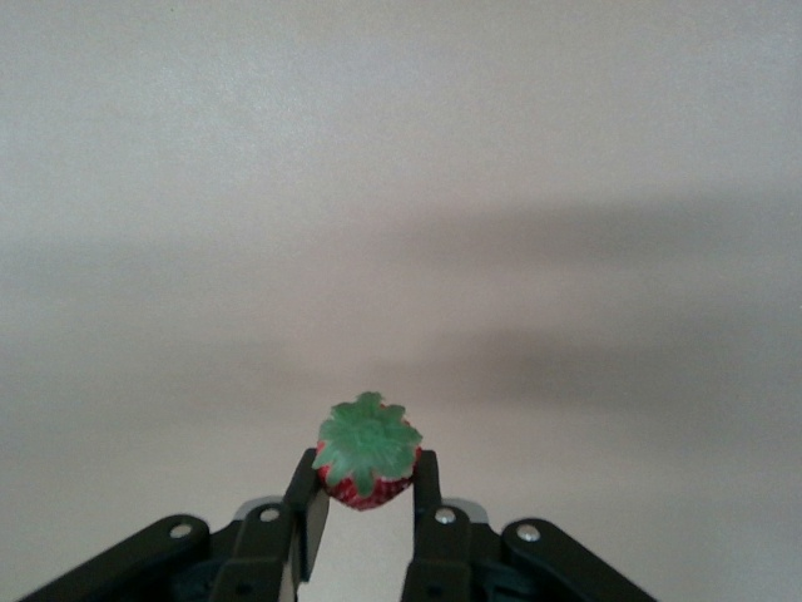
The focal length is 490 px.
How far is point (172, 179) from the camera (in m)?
0.266
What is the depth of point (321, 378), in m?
0.293
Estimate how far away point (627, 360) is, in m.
0.273
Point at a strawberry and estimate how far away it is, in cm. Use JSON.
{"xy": [369, 448], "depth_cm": 13.6}
